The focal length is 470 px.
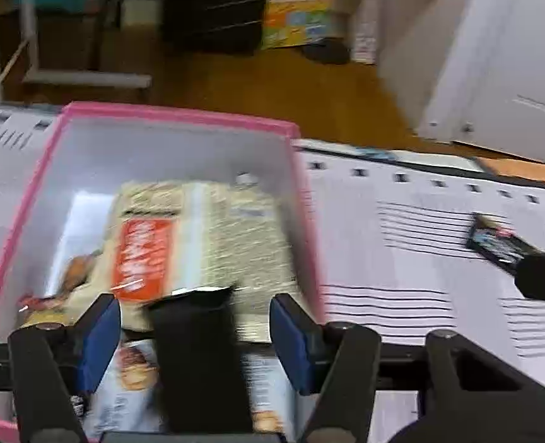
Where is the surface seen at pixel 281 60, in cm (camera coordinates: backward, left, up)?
(-164.2, -4.2, 57.7)

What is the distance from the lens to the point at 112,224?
326 mm

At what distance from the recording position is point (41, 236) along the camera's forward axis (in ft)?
1.08

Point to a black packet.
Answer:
[197, 367]

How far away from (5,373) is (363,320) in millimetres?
357

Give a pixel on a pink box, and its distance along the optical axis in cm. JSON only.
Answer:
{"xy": [178, 113], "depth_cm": 39.1}

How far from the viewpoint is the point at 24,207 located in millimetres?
287

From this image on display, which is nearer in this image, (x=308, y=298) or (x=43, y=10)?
(x=308, y=298)

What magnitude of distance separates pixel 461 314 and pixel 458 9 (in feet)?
3.65

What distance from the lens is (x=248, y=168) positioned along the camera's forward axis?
0.44 m

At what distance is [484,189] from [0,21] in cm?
135.6

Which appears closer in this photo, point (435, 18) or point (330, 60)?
point (435, 18)

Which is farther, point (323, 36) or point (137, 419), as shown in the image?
point (323, 36)

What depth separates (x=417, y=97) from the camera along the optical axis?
1.49 meters

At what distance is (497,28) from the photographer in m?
1.22

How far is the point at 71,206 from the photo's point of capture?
422mm

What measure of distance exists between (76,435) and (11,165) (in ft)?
1.50

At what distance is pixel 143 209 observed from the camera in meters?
0.34

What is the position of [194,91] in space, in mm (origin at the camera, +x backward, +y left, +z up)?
(-1384, 231, 396)
